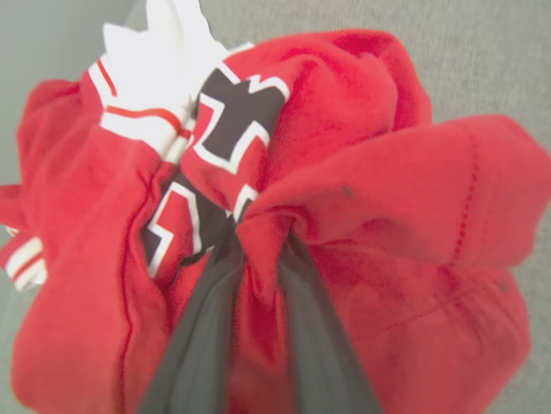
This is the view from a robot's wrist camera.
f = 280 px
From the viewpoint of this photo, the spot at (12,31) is 26.4 cm away.
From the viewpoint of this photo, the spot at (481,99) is 15.6 cm away.
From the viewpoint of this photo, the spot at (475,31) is 16.7 cm away.
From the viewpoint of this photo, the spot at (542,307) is 13.1 cm away.
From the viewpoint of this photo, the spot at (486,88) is 15.7 cm away.
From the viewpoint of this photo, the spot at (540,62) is 15.7 cm away.
